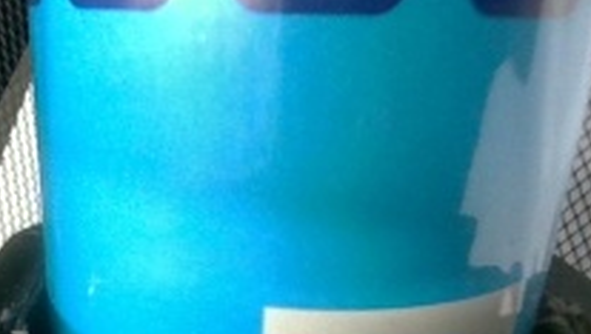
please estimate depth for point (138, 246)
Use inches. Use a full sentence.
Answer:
From the viewpoint of this photo, point (138, 246) is 2.3 in away.
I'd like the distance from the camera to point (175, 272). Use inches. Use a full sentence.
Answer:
Point (175, 272) sits 2.3 in from the camera.
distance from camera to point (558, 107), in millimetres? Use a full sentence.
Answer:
The distance between the lens and point (558, 107) is 65 mm.
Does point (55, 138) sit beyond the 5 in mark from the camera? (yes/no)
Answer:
no
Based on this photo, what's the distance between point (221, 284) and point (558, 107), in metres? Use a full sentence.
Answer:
The segment joining point (221, 284) and point (558, 107) has a length of 0.037 m.
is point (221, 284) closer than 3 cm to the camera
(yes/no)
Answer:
no
